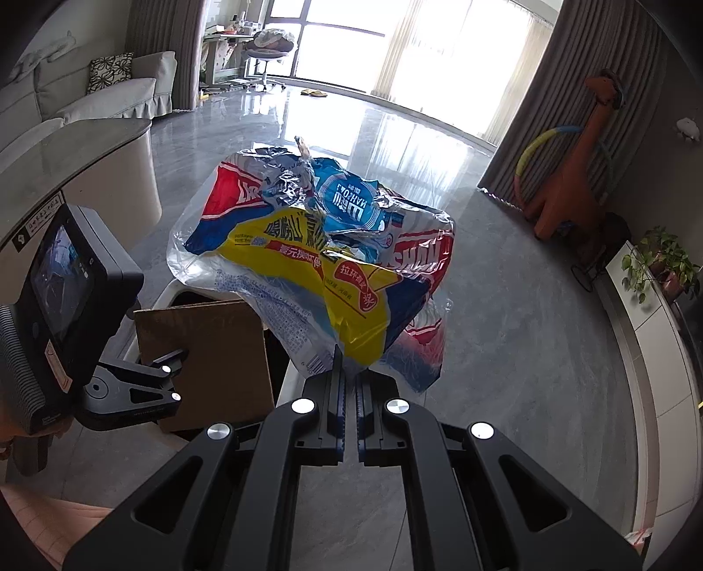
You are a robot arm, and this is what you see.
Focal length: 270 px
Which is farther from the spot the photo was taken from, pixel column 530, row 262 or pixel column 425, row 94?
pixel column 425, row 94
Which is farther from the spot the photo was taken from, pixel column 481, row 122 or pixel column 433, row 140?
pixel column 481, row 122
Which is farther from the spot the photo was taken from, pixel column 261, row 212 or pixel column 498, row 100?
pixel column 498, row 100
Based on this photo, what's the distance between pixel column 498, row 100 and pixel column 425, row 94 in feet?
3
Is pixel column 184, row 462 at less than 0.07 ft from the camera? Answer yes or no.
no
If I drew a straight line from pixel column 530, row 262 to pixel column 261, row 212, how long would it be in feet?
5
